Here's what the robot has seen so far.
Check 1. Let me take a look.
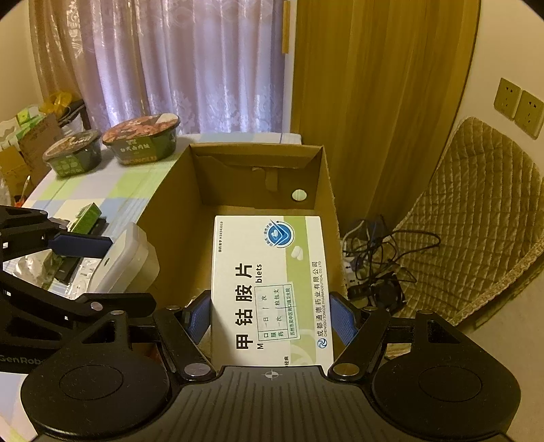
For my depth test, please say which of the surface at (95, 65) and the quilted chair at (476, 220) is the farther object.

surface at (95, 65)

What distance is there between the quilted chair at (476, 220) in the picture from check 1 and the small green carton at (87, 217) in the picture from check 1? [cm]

81.3

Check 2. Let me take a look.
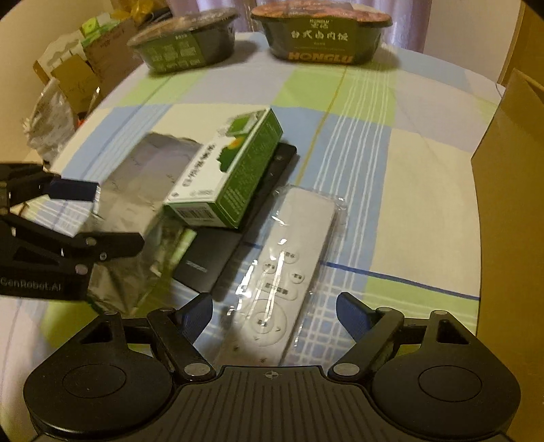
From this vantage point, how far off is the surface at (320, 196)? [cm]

18.9

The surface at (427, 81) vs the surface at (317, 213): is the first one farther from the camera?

yes

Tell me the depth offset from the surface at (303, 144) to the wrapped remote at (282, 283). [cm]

-7.2

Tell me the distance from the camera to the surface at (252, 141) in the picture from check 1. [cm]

62.0

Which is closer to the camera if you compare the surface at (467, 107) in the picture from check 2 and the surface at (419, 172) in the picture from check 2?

surface at (419, 172) in the picture from check 2

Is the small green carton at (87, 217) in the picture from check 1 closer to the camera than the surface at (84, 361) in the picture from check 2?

no

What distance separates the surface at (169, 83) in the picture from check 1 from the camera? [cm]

124.1

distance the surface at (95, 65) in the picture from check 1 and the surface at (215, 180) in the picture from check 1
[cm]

151.7

